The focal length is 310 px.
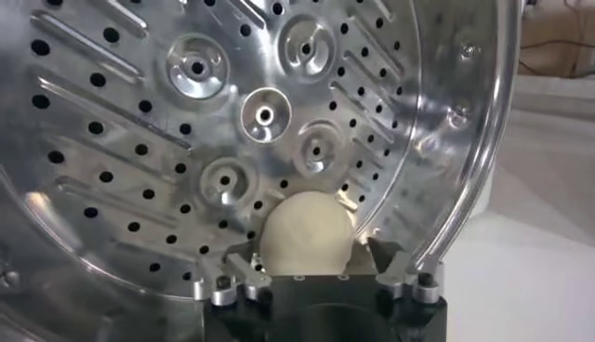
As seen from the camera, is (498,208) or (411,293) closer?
(411,293)

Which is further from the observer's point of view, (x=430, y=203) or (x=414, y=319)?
(x=430, y=203)

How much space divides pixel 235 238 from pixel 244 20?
159mm

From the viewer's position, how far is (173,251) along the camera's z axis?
211 millimetres

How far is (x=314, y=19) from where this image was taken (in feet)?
0.654

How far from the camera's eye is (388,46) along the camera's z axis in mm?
234

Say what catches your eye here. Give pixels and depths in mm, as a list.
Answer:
- perforated tray [186, 139]: 187 mm

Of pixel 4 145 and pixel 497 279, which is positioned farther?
pixel 497 279

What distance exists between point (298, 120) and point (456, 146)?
0.125 m

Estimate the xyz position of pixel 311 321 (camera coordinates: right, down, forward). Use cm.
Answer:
(0.5, 6.2, 13.1)

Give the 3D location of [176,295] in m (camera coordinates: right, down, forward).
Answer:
(-0.098, 0.095, 0.242)

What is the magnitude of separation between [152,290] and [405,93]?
0.257m

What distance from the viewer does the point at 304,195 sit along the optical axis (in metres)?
0.252

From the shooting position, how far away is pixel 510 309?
46.0 centimetres

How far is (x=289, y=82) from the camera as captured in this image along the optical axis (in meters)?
0.206

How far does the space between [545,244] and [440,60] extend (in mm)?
540

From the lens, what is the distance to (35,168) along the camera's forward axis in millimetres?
154

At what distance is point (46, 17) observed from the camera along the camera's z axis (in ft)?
0.454
